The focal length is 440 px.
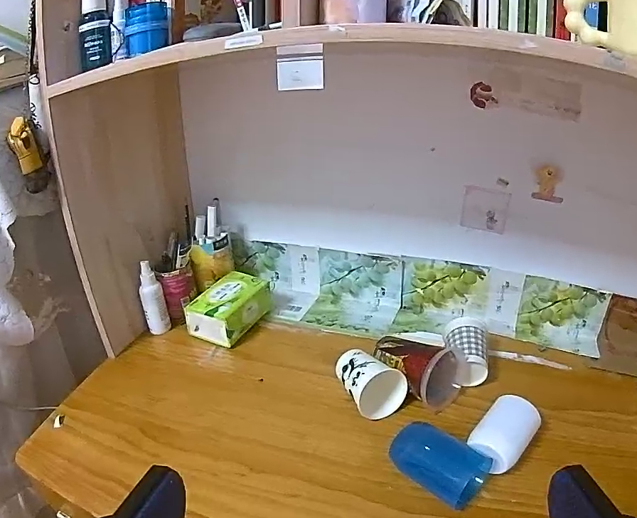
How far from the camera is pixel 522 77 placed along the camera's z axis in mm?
547

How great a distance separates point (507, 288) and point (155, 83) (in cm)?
70.5

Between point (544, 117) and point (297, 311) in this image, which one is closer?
point (544, 117)

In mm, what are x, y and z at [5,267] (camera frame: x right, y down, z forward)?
(-468, -13, 531)

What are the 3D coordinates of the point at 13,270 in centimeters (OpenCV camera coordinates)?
(-46.9, -0.9, 55.4)

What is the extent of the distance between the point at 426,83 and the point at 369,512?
582 mm

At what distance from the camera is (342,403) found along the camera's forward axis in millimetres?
560

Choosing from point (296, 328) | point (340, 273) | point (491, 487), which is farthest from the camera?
point (340, 273)

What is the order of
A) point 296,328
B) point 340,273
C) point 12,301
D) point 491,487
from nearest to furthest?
1. point 491,487
2. point 12,301
3. point 296,328
4. point 340,273

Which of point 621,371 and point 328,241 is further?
point 328,241

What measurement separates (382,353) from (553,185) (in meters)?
0.36

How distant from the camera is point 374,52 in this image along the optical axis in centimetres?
61.7

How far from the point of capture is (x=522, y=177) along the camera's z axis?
0.61m

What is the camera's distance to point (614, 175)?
0.54m

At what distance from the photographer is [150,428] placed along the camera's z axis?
0.53 metres

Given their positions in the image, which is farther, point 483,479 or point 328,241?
point 328,241

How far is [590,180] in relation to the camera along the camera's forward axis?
562 mm

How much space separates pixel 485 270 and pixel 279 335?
1.181 feet

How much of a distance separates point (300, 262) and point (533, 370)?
45.4 centimetres

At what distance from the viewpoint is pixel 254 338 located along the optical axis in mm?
710

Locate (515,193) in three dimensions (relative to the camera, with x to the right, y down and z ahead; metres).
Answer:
(0.296, -0.110, 0.620)

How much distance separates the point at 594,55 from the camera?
26.9cm

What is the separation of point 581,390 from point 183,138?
817mm
